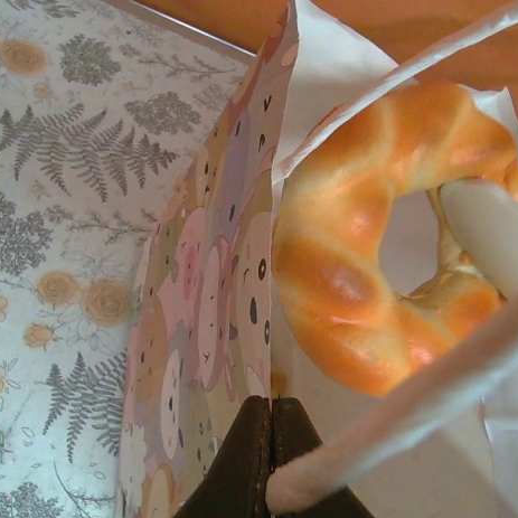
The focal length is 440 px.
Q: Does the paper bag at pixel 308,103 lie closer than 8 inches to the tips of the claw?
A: yep
